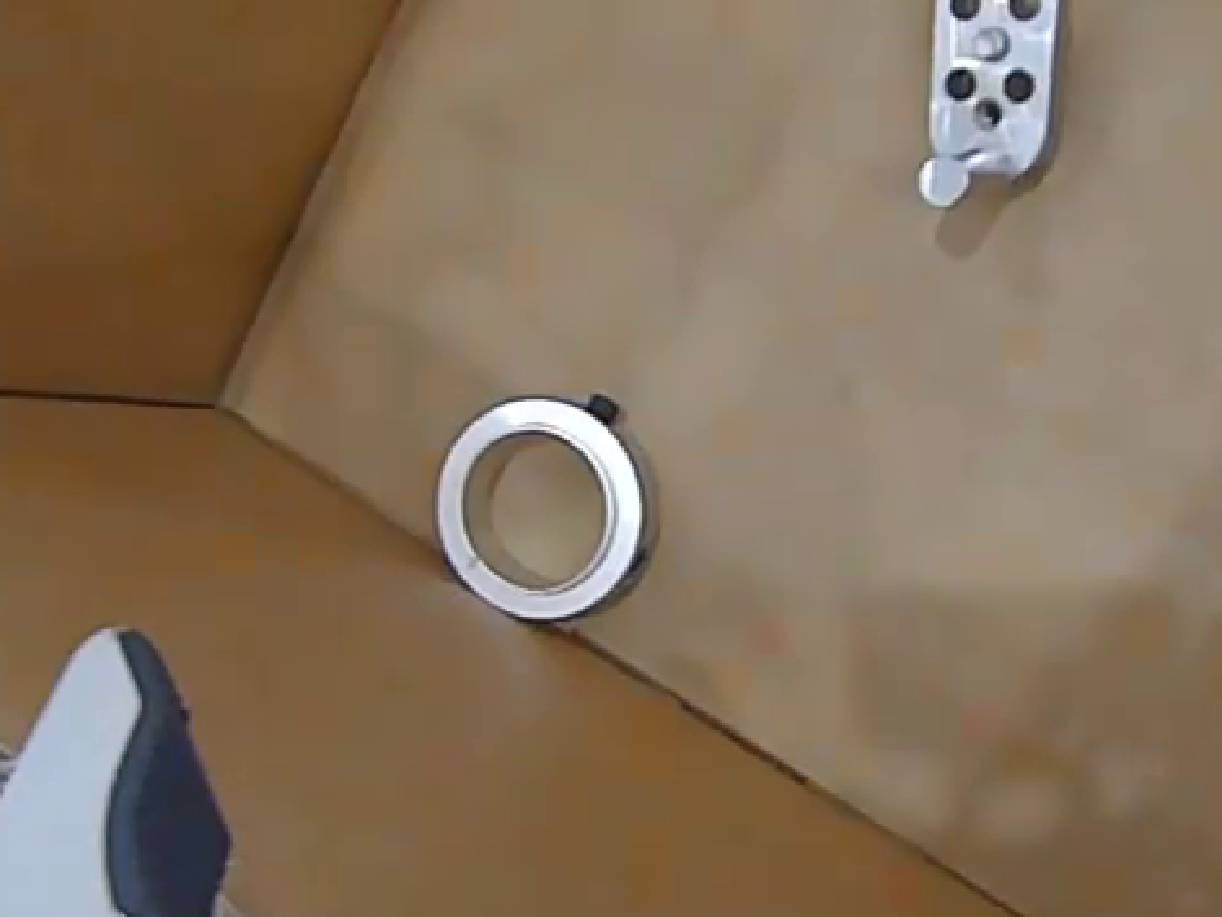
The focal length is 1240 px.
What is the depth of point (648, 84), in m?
0.275
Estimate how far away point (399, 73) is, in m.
0.288
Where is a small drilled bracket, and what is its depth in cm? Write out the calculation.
Pixel: (992, 14)
Edge pixels: (930, 79), (1054, 89)
Span in the image = √((1054 - 930)² + (89 - 79)²) = 124 px
True span ≈ 2.5 cm
Depth = focal length · true span / span in the image = 1240 · 2.5 / 124 = 25.0 cm
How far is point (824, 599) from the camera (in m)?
0.275
